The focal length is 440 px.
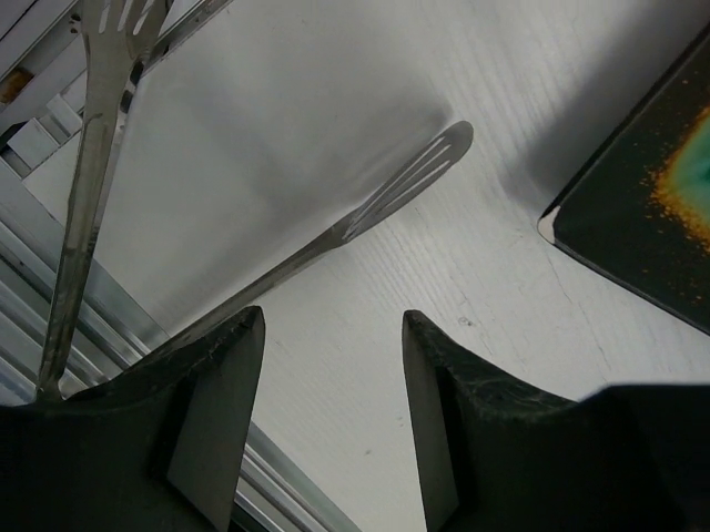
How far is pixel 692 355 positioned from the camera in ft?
0.637

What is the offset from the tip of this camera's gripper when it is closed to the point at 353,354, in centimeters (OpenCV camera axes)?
(0.9, 2.5, 6.6)

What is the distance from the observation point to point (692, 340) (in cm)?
19.0

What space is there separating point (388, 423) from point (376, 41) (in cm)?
18.5

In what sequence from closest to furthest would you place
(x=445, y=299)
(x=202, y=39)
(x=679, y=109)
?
(x=679, y=109)
(x=202, y=39)
(x=445, y=299)

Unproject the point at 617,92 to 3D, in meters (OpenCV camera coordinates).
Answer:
(0.091, -0.060, 0.146)

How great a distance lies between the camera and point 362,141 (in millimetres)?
163

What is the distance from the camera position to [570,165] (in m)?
0.159

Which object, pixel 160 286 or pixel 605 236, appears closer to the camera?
pixel 605 236

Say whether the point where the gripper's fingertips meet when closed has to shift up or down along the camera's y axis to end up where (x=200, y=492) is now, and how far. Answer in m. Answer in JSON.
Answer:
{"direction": "down", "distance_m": 0.028}

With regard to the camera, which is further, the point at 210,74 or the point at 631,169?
the point at 210,74

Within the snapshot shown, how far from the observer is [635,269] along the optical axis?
0.151 meters

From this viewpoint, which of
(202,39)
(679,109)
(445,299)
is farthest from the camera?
(445,299)

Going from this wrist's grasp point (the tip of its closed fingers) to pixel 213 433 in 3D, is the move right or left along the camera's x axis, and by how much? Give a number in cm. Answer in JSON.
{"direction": "left", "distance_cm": 2.4}

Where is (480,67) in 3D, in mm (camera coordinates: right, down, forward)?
(45, -69, 147)

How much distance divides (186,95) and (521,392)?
0.152 m

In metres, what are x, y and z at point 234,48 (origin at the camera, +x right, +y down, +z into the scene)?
(-0.039, -0.078, 0.152)

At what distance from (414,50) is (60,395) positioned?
267 millimetres

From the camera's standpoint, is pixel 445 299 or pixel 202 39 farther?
pixel 445 299

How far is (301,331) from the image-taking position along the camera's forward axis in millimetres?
212

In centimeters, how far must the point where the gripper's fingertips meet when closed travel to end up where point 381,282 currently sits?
5.0

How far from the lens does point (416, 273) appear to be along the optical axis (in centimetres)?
18.9

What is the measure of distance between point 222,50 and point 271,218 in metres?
0.065

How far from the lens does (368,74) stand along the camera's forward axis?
152mm

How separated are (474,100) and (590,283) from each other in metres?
0.092

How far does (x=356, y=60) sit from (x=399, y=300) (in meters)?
0.101

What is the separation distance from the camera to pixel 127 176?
0.594 feet
